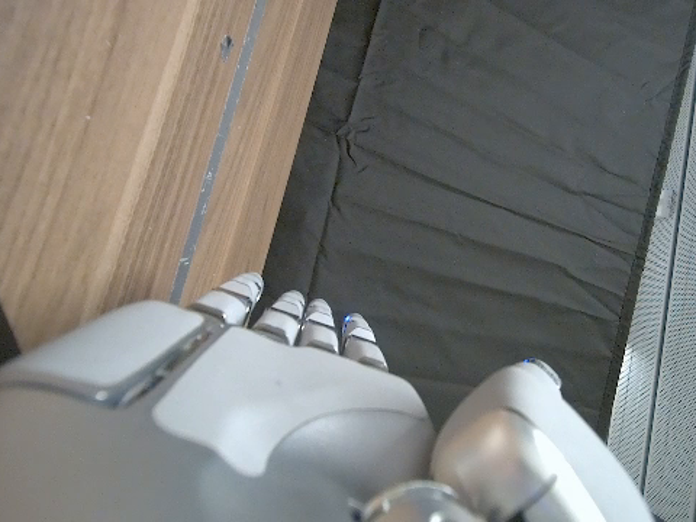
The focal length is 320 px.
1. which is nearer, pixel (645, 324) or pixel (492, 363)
Pixel (492, 363), I think.
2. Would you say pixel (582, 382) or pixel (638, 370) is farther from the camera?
That's pixel (638, 370).
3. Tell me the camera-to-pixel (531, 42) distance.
I'd estimate 0.697 metres.
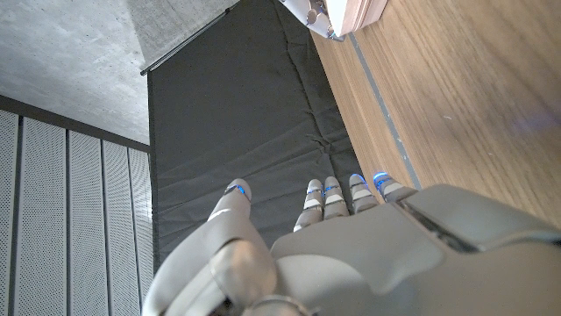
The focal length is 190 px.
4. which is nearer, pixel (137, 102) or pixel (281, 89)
Pixel (281, 89), I think.
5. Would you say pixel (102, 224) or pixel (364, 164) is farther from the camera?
That's pixel (102, 224).
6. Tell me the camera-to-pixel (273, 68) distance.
I'd estimate 0.773 metres.
